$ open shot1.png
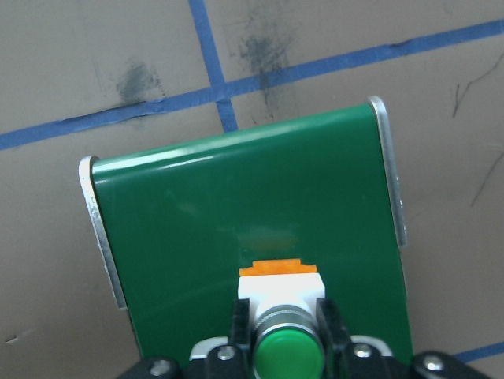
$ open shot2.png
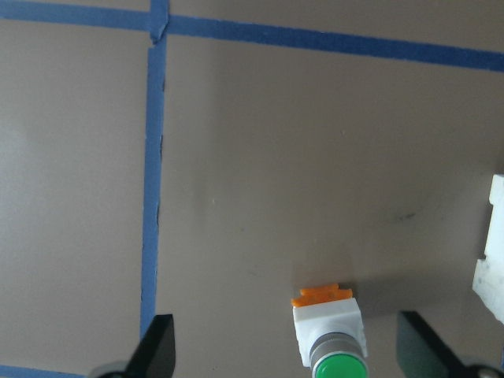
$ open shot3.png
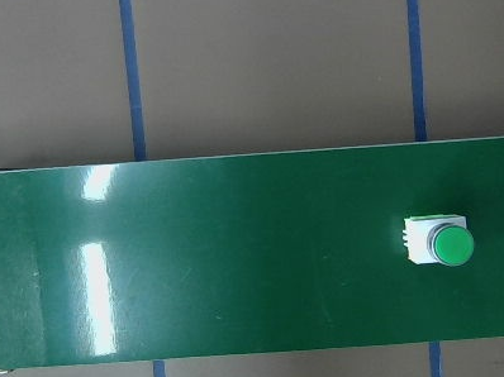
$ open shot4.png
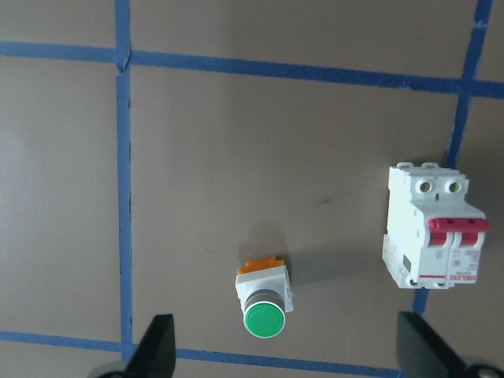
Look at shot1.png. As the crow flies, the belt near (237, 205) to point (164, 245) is 44 millimetres.
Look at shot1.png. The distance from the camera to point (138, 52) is 244 millimetres.
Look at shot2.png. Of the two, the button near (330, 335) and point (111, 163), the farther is point (111, 163).
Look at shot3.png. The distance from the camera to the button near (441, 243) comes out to 376 millimetres.
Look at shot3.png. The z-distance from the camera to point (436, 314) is 434 millimetres.
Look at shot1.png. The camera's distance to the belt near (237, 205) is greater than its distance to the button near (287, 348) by 62 millimetres.
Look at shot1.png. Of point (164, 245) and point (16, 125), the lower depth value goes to point (164, 245).
